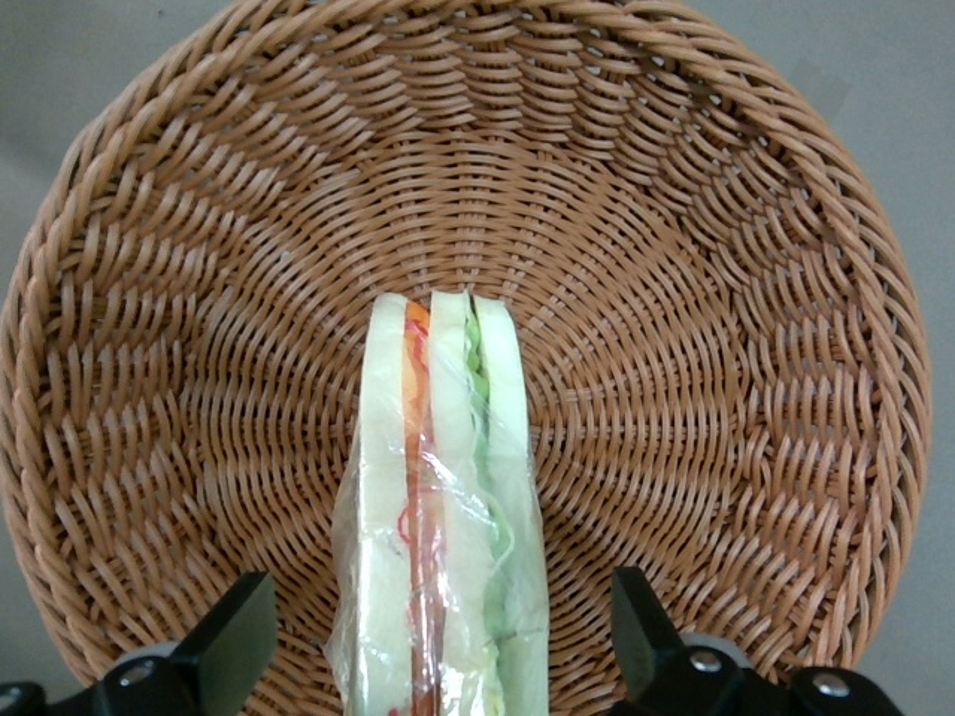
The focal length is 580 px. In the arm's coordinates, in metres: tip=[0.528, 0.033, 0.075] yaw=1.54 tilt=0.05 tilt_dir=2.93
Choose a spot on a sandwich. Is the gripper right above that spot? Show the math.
Sandwich: at (442, 506)
Going straight down, the gripper lands at: (439, 551)
Offset right in the image ≈ 0.002 m
Offset up in the image ≈ 0.016 m
Image right, in the arm's axes = (cos(yaw), sin(yaw)) = (cos(1.54), sin(1.54)) = (0.031, 1.000)
Image up, in the arm's axes = (-sin(yaw), cos(yaw)) = (-1.000, 0.031)
Move = offset right × image right + offset up × image up = 0.002 × (0.031, 1.000) + 0.016 × (-1.000, 0.031) = (-0.016, 0.002) m
New position = tip + move = (0.528, 0.033) + (-0.016, 0.002) = (0.512, 0.035) m
Distance to move = √((-0.016)² + 0.002²) = 0.016 m
Lined up (within 0.02 m)? 0.016 < 0.02, so yes
